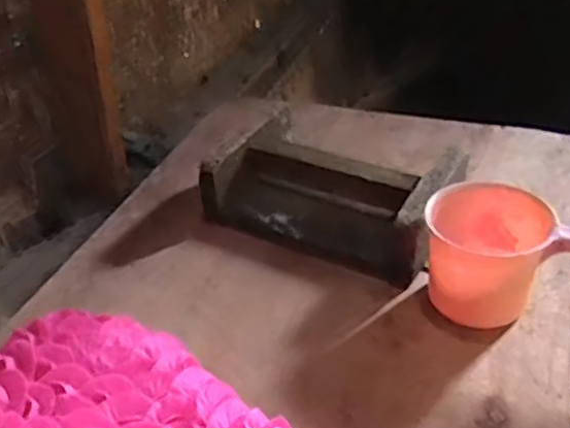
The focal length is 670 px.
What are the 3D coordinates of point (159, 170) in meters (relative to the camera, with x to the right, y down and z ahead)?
(-0.210, -0.071, 1.127)

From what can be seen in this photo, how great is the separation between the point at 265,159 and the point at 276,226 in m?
0.101

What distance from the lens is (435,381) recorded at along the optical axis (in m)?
0.704

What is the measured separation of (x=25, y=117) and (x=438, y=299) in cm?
67.8

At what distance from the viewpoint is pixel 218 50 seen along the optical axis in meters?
1.659

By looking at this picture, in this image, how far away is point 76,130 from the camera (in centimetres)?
107.5

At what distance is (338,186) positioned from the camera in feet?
2.903

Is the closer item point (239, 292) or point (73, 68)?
point (239, 292)

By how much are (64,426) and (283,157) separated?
457 millimetres

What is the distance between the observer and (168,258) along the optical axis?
35.33 inches

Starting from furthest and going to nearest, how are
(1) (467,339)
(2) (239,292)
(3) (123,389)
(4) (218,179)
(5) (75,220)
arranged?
(5) (75,220) > (4) (218,179) > (2) (239,292) > (1) (467,339) > (3) (123,389)

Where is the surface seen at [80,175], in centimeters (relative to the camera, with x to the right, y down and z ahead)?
(-33.6, -6.1, 111.1)

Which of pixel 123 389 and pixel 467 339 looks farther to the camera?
pixel 467 339

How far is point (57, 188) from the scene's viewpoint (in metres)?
1.108

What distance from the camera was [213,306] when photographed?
0.821 metres

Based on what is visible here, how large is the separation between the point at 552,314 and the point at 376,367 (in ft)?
0.729

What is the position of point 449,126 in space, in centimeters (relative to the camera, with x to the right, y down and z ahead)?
(28.3, -14.9, 115.4)

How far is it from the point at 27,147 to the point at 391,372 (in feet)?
2.214

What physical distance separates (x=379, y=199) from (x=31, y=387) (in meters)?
0.463

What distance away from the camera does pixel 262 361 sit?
73.5 cm

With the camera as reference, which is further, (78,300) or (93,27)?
(93,27)

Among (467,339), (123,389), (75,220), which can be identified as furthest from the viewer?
(75,220)

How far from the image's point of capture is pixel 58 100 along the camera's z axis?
3.460 ft
